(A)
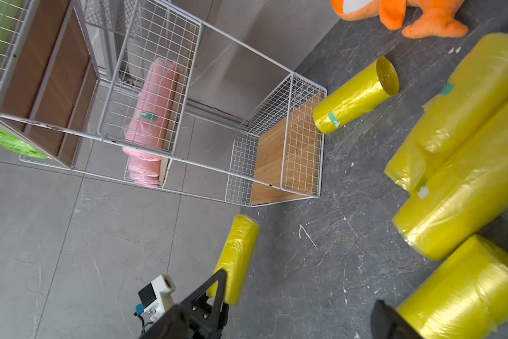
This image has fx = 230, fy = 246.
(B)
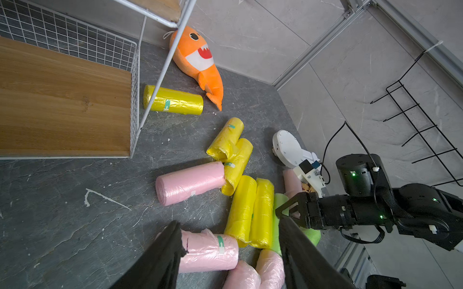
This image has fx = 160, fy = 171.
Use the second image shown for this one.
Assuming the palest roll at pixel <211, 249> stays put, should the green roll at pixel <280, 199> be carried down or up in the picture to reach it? down
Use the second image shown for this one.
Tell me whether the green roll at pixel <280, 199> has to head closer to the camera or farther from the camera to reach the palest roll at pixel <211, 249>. closer
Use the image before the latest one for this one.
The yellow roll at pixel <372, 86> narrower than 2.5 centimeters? nope
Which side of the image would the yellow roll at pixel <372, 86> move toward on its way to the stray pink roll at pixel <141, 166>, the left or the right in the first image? left
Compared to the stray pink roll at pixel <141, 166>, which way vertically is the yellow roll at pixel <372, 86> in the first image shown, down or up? up
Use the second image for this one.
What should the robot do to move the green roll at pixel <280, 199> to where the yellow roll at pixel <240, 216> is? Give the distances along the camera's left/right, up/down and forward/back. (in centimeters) left 10.7 centimeters, down 0.1 centimeters, back 8.6 centimeters
